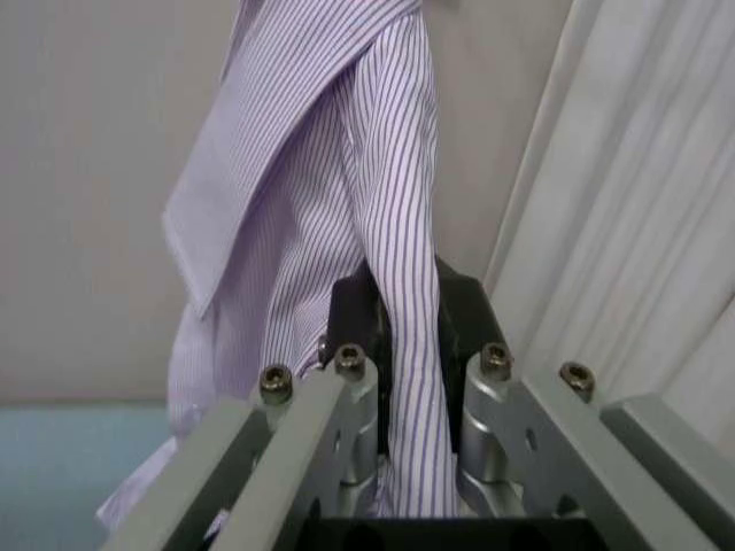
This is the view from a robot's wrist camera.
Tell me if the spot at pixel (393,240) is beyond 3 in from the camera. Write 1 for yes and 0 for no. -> 1
